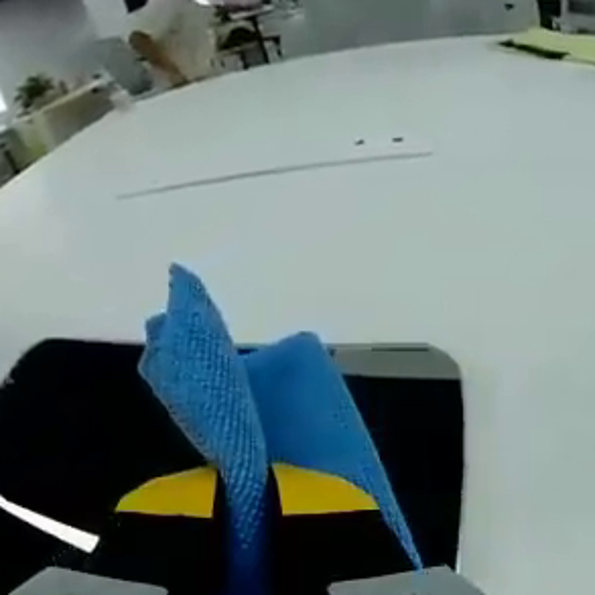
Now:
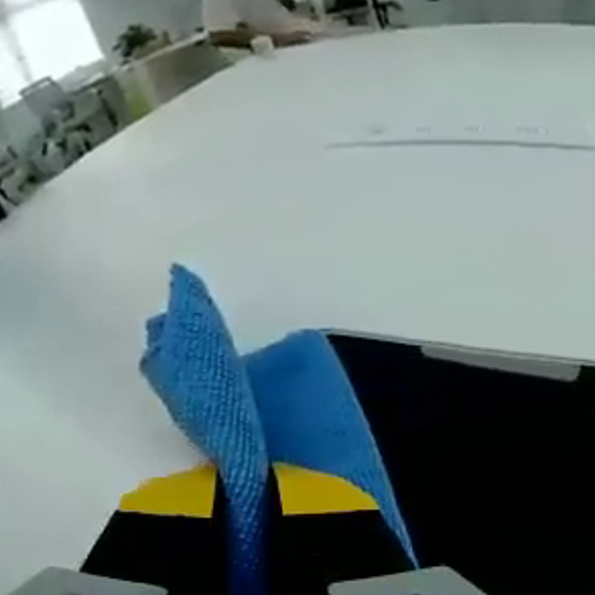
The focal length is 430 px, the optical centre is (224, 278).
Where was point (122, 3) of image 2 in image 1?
[23, 52]
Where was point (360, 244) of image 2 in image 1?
[103, 274]
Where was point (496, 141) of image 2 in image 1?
[248, 171]
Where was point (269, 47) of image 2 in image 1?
[129, 100]
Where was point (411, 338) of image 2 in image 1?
[103, 336]
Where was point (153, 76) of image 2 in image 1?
[51, 126]
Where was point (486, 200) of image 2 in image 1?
[207, 226]
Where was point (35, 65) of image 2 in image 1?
out of view
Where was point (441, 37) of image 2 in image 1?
[275, 73]
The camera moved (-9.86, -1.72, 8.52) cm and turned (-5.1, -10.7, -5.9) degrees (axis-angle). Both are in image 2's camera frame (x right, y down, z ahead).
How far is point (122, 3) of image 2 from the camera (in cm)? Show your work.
In image 1: (23, 52)
Lens distortion: too large to triangulate
Estimated depth ~ 447.4 cm
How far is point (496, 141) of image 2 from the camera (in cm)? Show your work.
In image 1: (248, 171)
Lens distortion: too large to triangulate
Estimated depth ~ 25.3 cm
